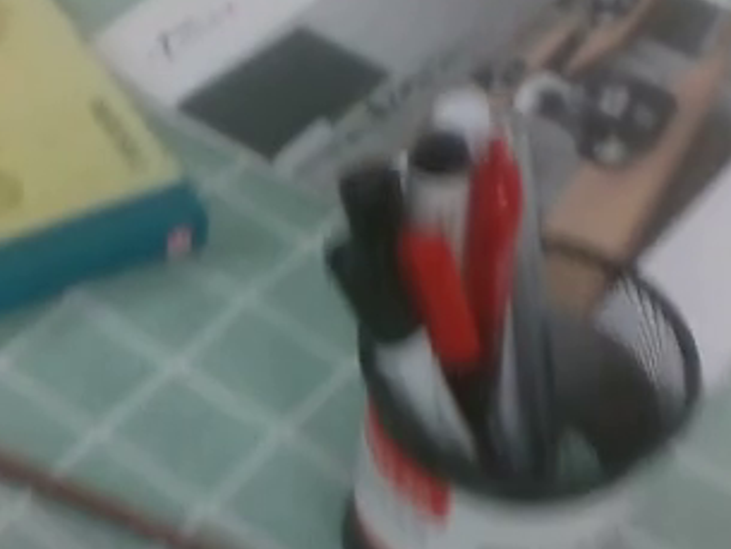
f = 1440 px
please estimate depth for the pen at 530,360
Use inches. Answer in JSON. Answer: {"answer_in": 15}
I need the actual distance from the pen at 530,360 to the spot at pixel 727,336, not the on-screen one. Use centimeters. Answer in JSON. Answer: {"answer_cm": 18}
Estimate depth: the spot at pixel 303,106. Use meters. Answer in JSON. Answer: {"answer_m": 0.60}
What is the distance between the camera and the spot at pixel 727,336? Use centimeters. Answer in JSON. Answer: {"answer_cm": 54}
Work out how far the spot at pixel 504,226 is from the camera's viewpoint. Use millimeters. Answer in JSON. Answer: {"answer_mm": 363}
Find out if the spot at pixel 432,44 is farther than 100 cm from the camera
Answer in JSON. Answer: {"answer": false}
